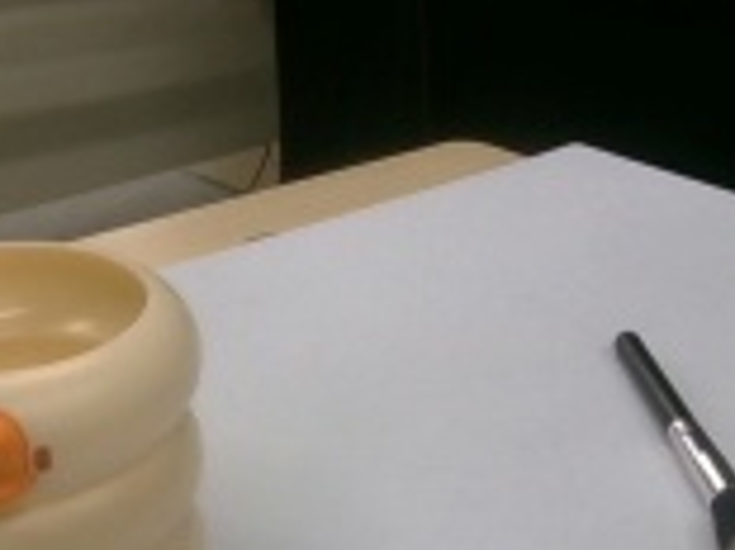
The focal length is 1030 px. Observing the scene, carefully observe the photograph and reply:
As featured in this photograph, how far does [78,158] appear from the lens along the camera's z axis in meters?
1.75

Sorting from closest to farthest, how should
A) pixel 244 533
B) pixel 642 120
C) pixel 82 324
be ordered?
pixel 82 324, pixel 244 533, pixel 642 120

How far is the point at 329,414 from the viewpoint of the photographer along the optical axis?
1.323 ft

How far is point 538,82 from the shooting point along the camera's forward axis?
1.48 metres

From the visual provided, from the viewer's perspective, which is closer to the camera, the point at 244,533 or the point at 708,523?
the point at 244,533

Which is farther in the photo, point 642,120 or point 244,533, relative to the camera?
point 642,120

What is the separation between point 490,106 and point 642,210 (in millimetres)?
964

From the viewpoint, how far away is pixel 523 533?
1.131 ft

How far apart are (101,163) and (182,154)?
0.594ft

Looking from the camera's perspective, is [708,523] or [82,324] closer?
[82,324]

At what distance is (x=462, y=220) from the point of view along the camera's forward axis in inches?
23.43

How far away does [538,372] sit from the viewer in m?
0.44

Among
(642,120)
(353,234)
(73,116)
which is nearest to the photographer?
(353,234)

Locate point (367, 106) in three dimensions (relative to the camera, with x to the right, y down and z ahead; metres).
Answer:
(-0.004, -0.263, 1.625)

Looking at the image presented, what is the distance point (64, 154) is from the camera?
173.0 cm

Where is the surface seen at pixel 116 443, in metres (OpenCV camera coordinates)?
(-0.060, 0.040, 0.241)

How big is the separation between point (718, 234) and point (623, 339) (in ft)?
0.56

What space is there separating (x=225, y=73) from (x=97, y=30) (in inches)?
11.84

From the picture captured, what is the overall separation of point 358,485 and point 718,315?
22.7 centimetres

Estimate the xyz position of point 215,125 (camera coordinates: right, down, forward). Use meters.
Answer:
(-0.294, -0.286, 1.962)

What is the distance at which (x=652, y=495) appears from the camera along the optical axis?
36.8 centimetres

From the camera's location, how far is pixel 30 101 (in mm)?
1647

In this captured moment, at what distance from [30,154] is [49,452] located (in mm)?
1548
